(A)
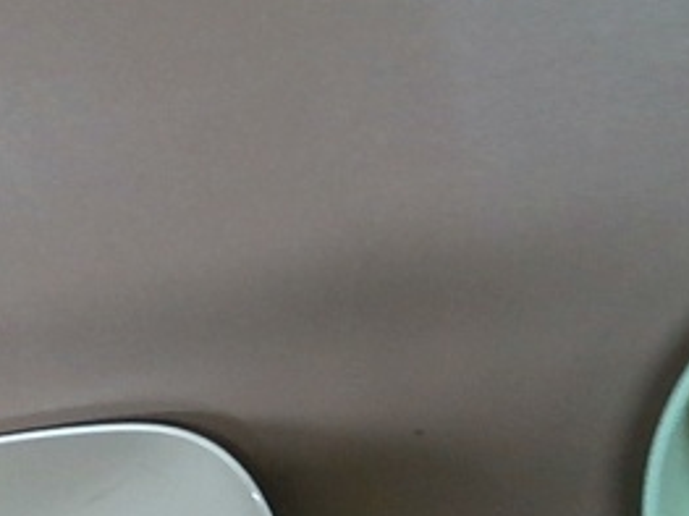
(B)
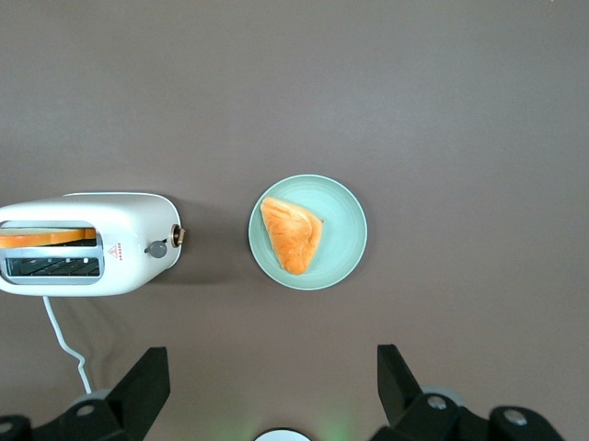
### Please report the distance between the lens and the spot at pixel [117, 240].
46.3 centimeters

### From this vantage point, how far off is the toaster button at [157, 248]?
48.6 centimeters

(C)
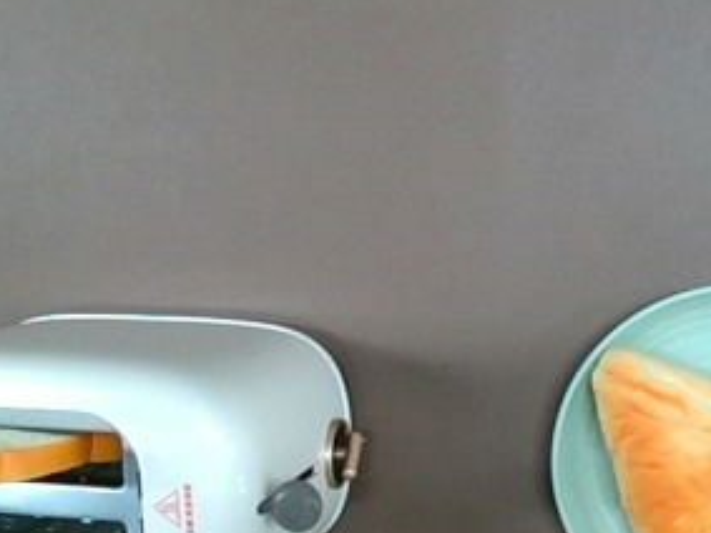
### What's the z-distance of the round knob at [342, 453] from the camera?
53.8 centimeters

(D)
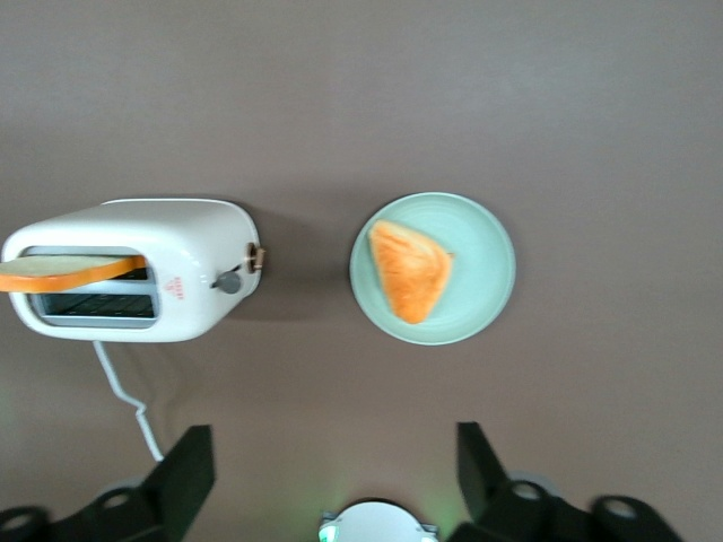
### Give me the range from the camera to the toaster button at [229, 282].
44.6 centimeters

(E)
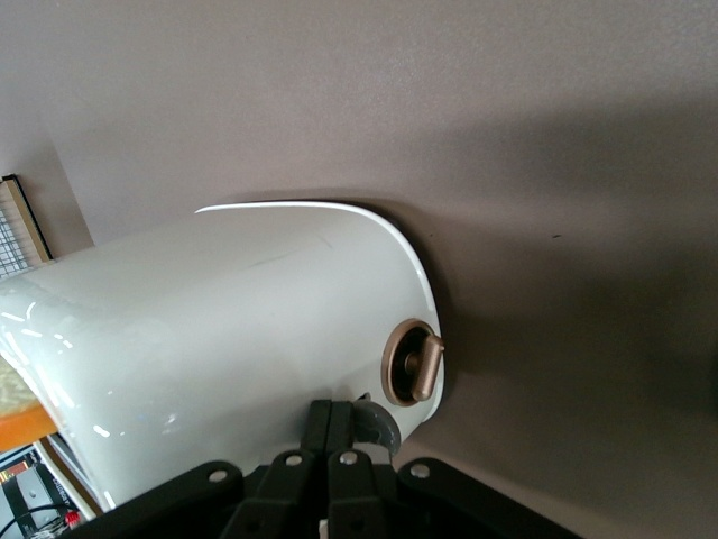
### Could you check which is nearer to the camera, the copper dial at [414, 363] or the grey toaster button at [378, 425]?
The grey toaster button

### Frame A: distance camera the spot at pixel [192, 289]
36.8 centimeters

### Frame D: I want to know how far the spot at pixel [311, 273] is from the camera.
57.8 centimeters

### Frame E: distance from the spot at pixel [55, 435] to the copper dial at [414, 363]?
22.2 centimeters

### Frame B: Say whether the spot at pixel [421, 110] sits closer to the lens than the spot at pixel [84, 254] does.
No

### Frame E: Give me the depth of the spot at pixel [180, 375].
13.0 centimeters

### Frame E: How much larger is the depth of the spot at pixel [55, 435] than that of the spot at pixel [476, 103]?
7.9 centimeters

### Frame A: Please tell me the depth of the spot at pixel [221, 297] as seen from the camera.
36.6 centimeters

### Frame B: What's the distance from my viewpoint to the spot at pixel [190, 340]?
65.5 centimeters

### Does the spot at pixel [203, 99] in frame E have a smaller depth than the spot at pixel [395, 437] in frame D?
Yes

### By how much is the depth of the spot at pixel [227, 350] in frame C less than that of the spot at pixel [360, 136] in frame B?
8.5 centimeters

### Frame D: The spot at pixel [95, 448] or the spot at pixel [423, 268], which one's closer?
The spot at pixel [423, 268]

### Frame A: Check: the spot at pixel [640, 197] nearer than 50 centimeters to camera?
Yes

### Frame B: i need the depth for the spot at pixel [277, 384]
66.3 centimeters

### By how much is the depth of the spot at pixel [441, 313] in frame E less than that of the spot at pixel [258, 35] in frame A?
12.3 centimeters

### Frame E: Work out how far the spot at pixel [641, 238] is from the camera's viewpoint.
15.4 centimeters

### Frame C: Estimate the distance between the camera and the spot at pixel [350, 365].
57.6 centimeters

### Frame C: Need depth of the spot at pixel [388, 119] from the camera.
56.1 centimeters

